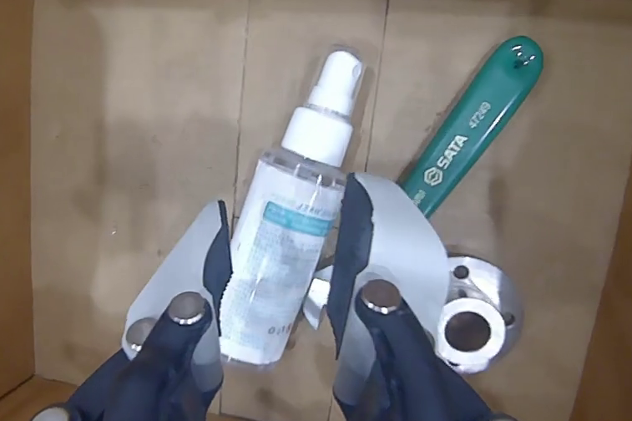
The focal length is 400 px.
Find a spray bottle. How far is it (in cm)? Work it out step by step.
Pixel: (315, 126)
Endpoints: (236, 362), (346, 50)
Span in the image = √((346 - 236)² + (362 - 50)²) = 331 px
Physical span ≈ 13.4 cm
Depth = focal length × physical span / span in the image = 400 × 13.4 / 331 = 16.2 cm
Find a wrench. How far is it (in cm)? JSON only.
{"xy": [473, 126], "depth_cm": 16.3}
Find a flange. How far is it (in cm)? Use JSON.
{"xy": [473, 320], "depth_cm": 16.5}
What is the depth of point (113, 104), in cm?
20.1
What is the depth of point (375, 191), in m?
0.114
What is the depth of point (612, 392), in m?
0.155
